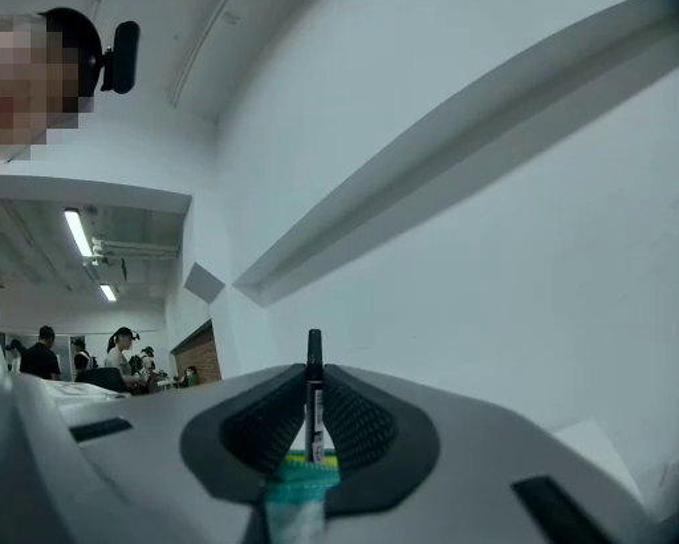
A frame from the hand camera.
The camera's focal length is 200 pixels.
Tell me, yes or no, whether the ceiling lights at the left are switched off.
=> No, they are lit.
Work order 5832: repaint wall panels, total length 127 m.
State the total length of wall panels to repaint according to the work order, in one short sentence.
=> The total length to repaint is 127 m.
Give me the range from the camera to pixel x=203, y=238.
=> Approximately 963 mm.
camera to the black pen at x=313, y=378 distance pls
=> Roughly 106 mm.
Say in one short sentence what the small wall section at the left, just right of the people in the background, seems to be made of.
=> It seems to be made of brown brick.
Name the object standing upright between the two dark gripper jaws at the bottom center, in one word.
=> Marker
